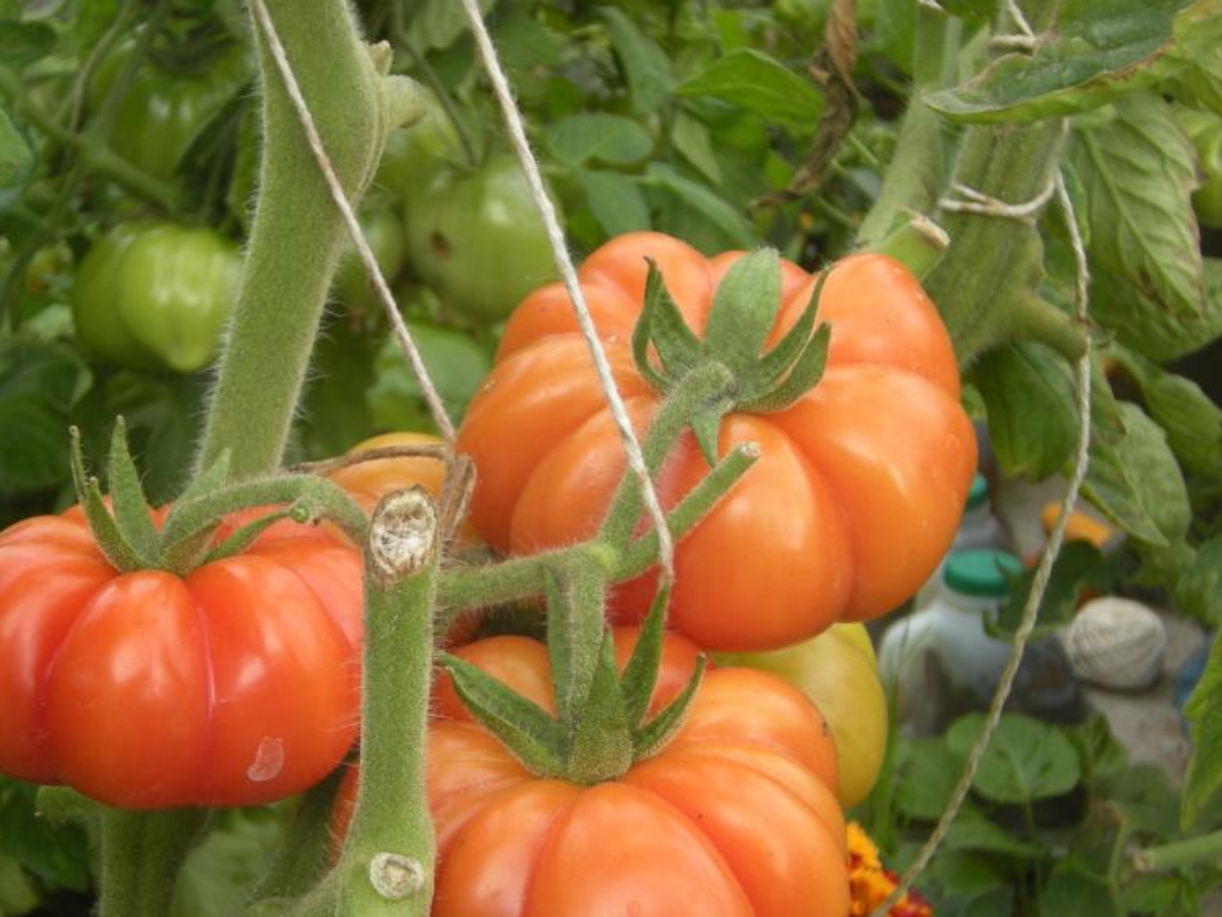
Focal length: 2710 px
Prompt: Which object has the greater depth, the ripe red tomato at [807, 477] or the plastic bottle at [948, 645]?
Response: The plastic bottle

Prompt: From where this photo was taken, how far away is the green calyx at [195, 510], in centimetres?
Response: 51.7 centimetres

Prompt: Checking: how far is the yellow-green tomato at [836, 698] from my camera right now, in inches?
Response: 23.7 inches

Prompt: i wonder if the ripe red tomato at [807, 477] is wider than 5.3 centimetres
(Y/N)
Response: Y

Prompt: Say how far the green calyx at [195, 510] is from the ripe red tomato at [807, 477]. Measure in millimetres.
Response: 125 millimetres

